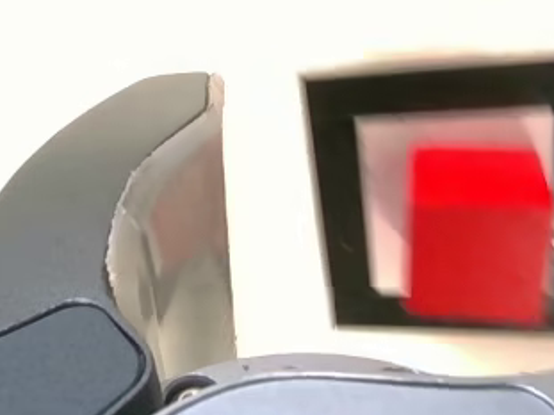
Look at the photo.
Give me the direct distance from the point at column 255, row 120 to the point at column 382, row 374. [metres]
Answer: The distance is about 0.187 m.
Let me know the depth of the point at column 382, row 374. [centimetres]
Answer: 6.3 cm, roughly.
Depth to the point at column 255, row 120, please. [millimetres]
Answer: Roughly 244 mm.
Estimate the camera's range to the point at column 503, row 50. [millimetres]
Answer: I'd say 217 mm.
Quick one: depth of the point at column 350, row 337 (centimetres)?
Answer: Estimated at 28.4 cm.
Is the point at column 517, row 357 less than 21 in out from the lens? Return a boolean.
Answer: True
